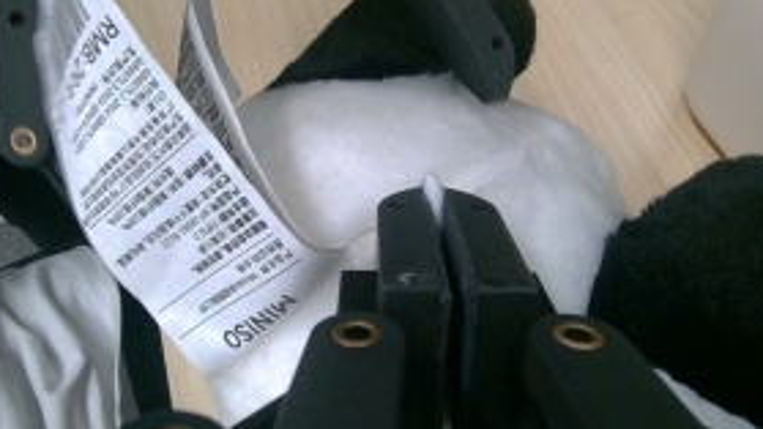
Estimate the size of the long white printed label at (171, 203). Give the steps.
True size ≈ 7.8 cm
Endpoints: (38, 25), (270, 337)
Apparent size = √((270 - 38)² + (337 - 25)²) = 389 px
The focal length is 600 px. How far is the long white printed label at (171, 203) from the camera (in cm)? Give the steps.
Depth = focal length × true size / apparent size = 600 × 7.8 / 389 = 12.0 cm
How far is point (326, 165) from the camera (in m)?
0.14
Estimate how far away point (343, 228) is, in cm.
12.1
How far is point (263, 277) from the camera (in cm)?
11.7
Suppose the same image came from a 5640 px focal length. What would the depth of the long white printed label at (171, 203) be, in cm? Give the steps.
Depth = focal length × true size / apparent size = 5640 × 7.8 / 389 = 113.1 cm
